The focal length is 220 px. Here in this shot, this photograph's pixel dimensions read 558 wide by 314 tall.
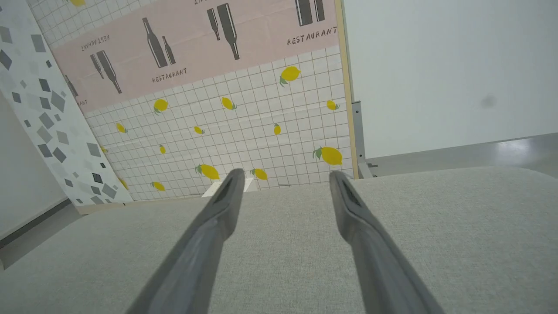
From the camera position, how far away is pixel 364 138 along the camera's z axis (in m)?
1.030

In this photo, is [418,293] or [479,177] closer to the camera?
[418,293]

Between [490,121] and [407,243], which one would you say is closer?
[407,243]

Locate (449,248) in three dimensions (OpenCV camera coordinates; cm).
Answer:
(18.9, 10.4, 23.6)

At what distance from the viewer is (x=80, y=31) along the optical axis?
86.5 cm

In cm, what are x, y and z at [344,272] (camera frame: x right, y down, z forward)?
(7.2, 12.9, 23.8)

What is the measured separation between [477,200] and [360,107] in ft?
2.412

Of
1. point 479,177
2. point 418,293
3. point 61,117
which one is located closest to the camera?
point 418,293

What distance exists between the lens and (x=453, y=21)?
0.782m

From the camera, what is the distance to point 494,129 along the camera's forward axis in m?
0.902

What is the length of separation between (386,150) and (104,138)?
140.4 centimetres

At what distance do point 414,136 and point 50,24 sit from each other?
1690 millimetres

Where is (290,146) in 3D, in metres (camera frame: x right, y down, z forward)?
(0.049, -0.038, 0.911)

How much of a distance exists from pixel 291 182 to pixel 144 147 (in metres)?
0.745

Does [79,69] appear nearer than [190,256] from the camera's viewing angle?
No

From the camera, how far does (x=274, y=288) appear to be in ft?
0.786

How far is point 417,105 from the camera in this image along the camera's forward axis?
923mm

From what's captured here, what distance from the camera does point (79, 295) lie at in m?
0.291

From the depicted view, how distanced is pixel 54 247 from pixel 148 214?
0.212m

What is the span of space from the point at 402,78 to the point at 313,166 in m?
0.519

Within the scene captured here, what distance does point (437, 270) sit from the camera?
217mm

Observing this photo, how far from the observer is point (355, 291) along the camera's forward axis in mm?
216

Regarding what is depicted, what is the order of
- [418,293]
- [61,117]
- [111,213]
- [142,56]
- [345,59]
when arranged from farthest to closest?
[61,117] > [142,56] > [345,59] > [111,213] > [418,293]
